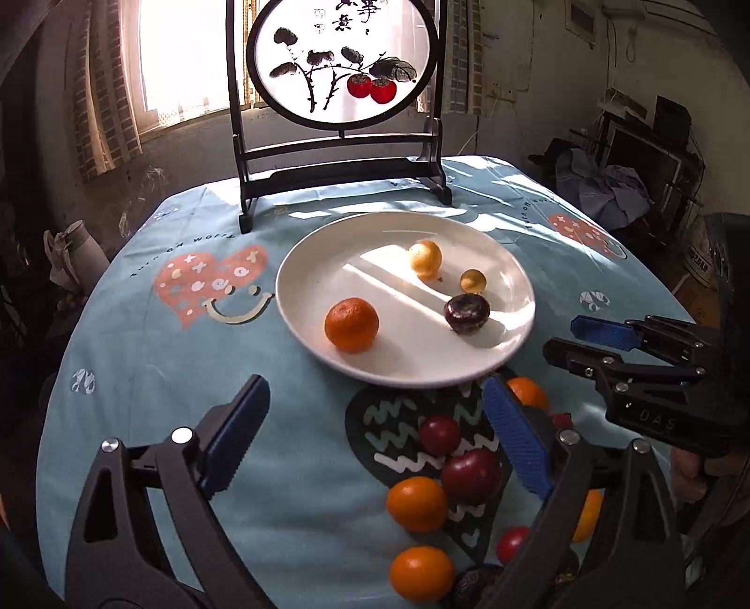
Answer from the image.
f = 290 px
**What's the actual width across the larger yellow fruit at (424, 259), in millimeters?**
35 millimeters or so.

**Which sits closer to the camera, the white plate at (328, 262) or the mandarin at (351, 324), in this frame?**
The closer one is the mandarin.

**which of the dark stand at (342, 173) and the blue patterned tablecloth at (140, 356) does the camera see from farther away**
Looks like the dark stand.

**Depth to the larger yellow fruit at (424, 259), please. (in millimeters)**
Roughly 290 millimeters.

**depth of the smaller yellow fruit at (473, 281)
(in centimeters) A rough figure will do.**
Close to 28 centimeters.

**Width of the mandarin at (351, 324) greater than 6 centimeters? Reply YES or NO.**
NO.

